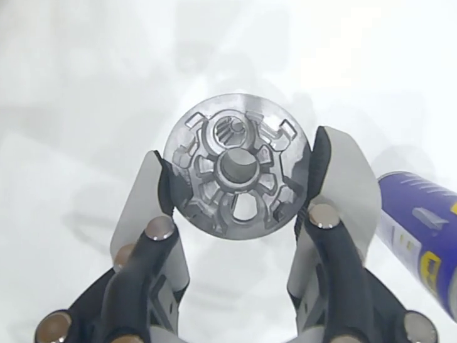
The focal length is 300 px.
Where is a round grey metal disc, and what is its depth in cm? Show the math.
Position in the image: (236, 196)
Endpoints: (224, 95), (255, 238)
Size in pixels = √((255 − 224)² + (238 − 95)²) = 146 px
Actual size ≈ 5.5 cm
Depth = focal length × actual size ÷ size in pixels = 300 × 5.5 ÷ 146 = 11.3 cm
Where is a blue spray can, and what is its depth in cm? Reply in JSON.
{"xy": [442, 240], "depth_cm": 11.7}
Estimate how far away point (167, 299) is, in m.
0.084
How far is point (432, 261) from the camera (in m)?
0.119
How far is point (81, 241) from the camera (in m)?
0.207
